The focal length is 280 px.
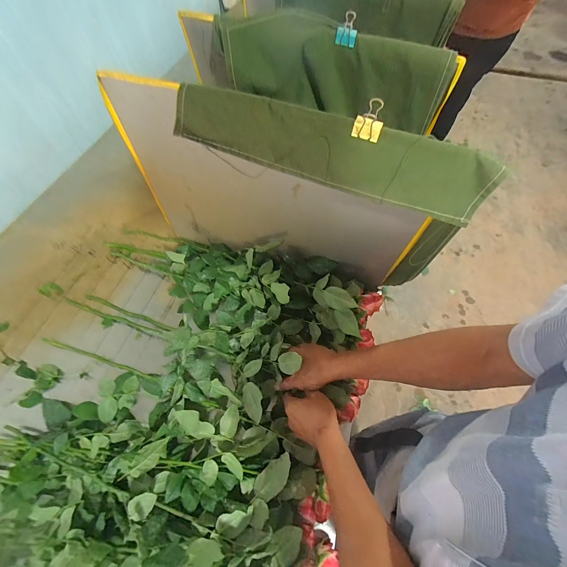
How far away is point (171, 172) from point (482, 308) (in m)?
1.564

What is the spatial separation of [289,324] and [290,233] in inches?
7.59

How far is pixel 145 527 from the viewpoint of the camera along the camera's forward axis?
40.1 centimetres

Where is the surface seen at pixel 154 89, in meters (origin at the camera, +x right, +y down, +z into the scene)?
(-0.172, -0.260, 0.369)

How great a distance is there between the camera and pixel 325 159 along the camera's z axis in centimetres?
36.8

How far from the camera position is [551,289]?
142.5 centimetres

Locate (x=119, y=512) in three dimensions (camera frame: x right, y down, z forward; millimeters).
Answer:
(-255, 356, 429)

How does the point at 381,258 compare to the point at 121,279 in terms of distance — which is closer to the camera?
the point at 381,258

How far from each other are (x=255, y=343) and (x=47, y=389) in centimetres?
41.6

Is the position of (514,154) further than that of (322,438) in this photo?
Yes

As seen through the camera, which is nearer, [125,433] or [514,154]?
[125,433]

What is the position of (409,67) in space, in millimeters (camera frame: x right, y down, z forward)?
(208, -356, 456)

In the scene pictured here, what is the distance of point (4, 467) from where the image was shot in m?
0.490

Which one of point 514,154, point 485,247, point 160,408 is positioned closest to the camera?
point 160,408

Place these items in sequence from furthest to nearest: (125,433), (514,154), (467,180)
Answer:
(514,154) > (125,433) > (467,180)

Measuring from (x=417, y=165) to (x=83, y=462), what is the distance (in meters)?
0.678

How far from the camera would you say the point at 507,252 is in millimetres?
1573

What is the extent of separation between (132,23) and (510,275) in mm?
2284

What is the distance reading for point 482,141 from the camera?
2.041 meters

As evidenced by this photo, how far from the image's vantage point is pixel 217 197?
0.537m

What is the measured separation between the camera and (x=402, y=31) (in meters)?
0.735

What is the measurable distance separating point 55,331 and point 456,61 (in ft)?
2.996

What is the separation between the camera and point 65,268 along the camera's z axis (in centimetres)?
68.2
